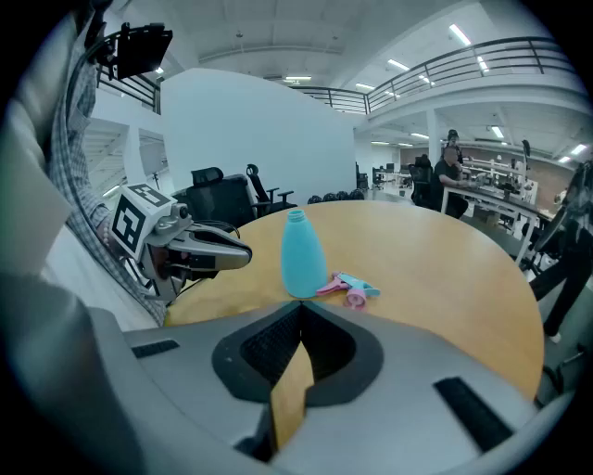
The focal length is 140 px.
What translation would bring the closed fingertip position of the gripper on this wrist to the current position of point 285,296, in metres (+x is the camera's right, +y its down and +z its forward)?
(-0.019, 0.066, 0.144)

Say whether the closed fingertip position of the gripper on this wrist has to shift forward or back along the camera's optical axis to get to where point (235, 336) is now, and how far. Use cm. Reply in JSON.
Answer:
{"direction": "back", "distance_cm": 5.2}

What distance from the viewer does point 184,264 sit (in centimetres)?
12.8

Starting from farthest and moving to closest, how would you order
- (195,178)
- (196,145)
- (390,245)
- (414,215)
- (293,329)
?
(196,145) > (195,178) > (414,215) > (390,245) > (293,329)

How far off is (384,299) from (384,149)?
637.3cm

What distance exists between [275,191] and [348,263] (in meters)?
2.547

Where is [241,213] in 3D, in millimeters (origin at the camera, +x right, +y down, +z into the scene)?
(-786, -264, 1794)

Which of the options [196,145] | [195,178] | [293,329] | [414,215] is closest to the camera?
[293,329]

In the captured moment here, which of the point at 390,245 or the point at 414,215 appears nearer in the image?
the point at 390,245

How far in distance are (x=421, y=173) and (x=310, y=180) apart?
203.9 centimetres

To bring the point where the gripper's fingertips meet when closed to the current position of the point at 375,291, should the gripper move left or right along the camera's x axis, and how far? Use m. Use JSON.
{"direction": "right", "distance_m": 0.136}

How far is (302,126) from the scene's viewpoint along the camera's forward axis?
2382 millimetres

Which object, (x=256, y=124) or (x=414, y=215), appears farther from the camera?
(x=256, y=124)

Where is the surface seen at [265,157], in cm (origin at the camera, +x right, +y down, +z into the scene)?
(-63.3, -141.0, 236.7)

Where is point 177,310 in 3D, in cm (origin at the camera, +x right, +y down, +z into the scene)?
(-25.7, 16.2, 21.6)

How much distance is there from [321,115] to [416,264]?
10.971 ft

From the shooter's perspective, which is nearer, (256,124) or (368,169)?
(256,124)

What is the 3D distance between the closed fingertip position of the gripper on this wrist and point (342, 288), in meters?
0.162

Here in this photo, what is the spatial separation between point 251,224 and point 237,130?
2.420 meters

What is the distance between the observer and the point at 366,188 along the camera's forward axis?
4.724 metres

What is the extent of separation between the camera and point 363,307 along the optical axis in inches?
7.89

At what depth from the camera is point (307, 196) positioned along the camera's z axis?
288.2 cm

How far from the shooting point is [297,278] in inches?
8.64

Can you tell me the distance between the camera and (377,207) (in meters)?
0.685

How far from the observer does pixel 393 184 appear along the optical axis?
473.2 cm

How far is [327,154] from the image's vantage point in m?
2.732

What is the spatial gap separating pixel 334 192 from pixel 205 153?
274.1 centimetres
